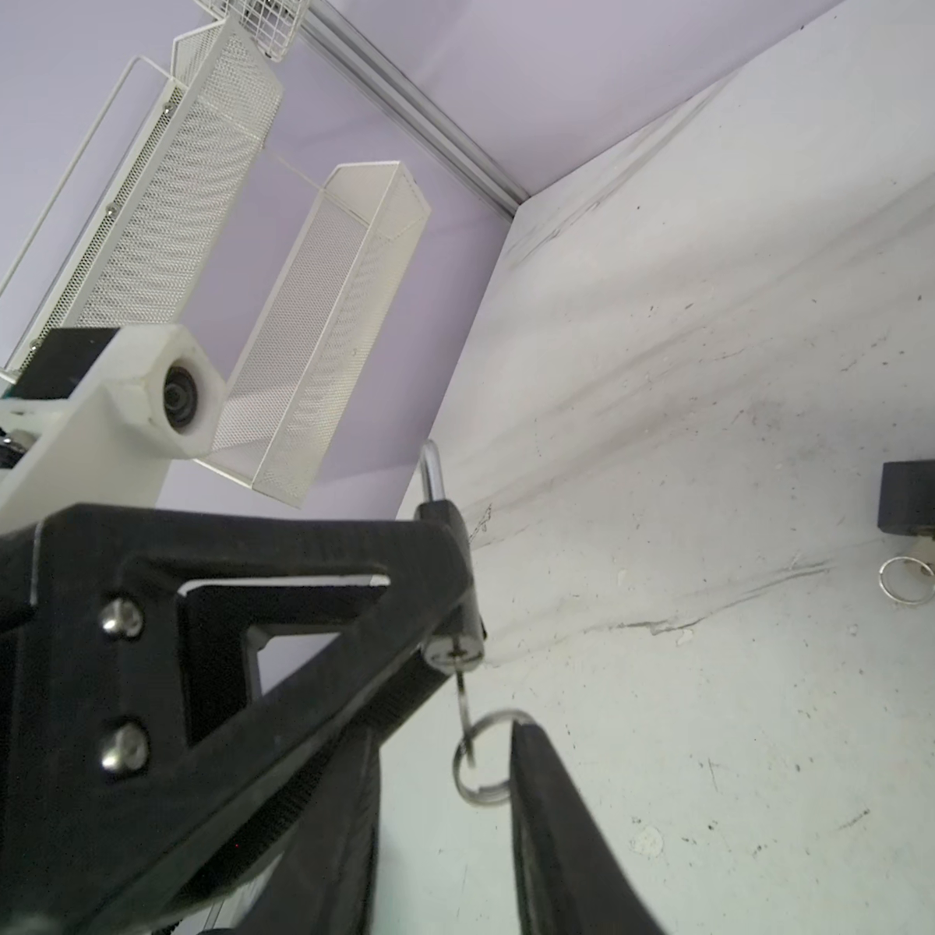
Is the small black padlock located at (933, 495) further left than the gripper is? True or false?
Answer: False
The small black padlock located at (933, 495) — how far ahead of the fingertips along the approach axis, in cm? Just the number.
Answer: 11.8
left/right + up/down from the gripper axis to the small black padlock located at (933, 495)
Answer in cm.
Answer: 20.2 to the right and 2.2 down
